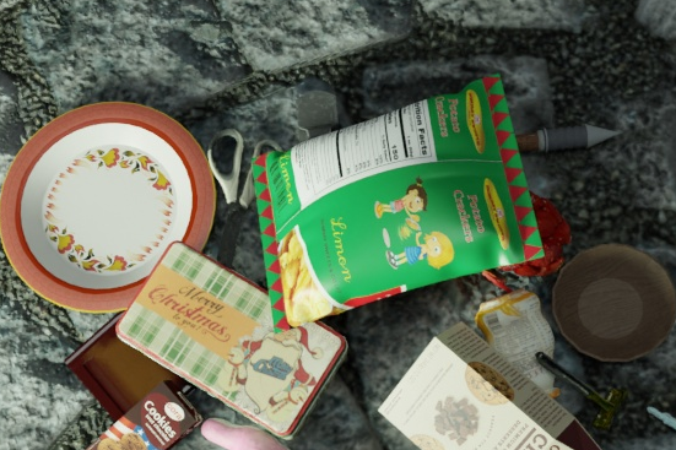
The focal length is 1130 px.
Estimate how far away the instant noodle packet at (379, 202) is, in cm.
104.0
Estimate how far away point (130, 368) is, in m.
1.123
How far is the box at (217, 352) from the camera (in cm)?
108.0
